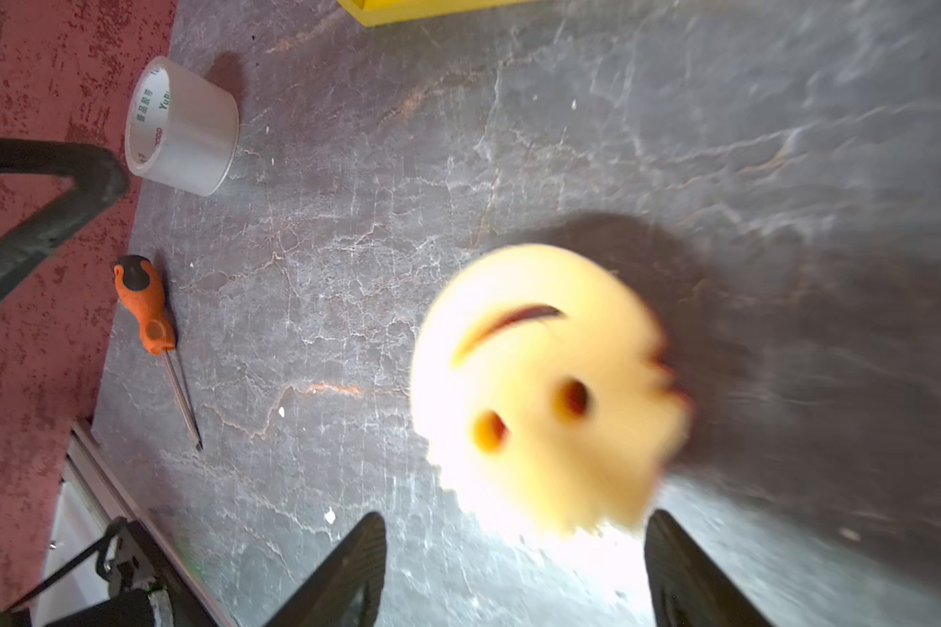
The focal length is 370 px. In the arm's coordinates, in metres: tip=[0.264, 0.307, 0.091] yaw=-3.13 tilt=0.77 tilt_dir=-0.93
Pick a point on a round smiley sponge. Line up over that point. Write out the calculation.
Round smiley sponge: at (551, 415)
Spot straight below the gripper: (560, 493)
Offset right in the picture ≈ -0.003 m
Offset up in the picture ≈ 0.024 m
Picture right, in the arm's axes = (cos(yaw), sin(yaw)) = (cos(-3.13), sin(-3.13)) = (-1.000, -0.012)
Picture up, in the arm's axes = (-sin(yaw), cos(yaw)) = (0.012, -1.000)
Move = offset right × picture right + offset up × picture up = -0.003 × (-1.000, -0.012) + 0.024 × (0.012, -1.000) = (0.003, -0.024) m
Target = tip + move = (0.264, 0.307) + (0.003, -0.024) = (0.267, 0.283) m
Length of the move = √(0.003² + (-0.024)²) = 0.024 m
Lined up before moving (within 0.02 m)? 0.024 ≥ 0.02, so no
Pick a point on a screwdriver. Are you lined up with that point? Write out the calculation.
Screwdriver: at (138, 284)
Spot straight below the gripper: (560, 493)
Offset right in the picture ≈ -0.411 m
Offset up in the picture ≈ 0.118 m
Picture right, in the arm's axes = (cos(yaw), sin(yaw)) = (cos(-3.13), sin(-3.13)) = (-1.000, -0.012)
Picture up, in the arm's axes = (-sin(yaw), cos(yaw)) = (0.012, -1.000)
Move = offset right × picture right + offset up × picture up = -0.411 × (-1.000, -0.012) + 0.118 × (0.012, -1.000) = (0.412, -0.113) m
Target = tip + move = (0.264, 0.307) + (0.412, -0.113) = (0.676, 0.194) m
Length of the move = √(0.412² + (-0.113)²) = 0.427 m
Lined up (within 0.02 m)? 0.427 ≥ 0.02, so no
